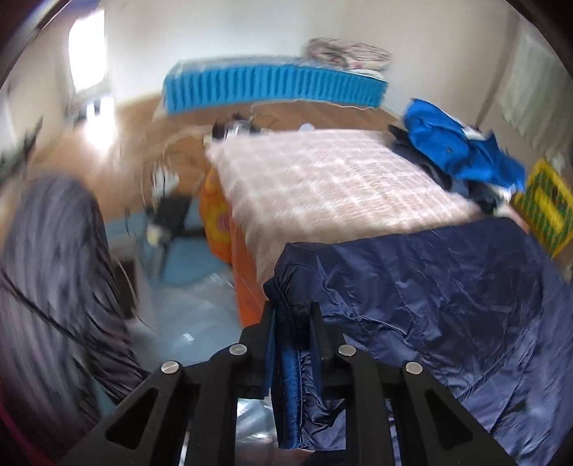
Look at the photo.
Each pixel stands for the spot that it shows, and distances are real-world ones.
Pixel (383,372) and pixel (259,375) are 4.4 centimeters apart.
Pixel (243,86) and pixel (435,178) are 136.5 centimeters apart.
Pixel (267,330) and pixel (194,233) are 58.9 centimeters apart.
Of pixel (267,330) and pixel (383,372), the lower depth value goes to pixel (383,372).
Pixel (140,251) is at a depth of 57.4 centimeters.
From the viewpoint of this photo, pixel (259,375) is 6.3 centimeters away.
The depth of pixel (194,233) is 61.3 centimeters.
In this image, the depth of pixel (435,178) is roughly 36.7 centimeters.
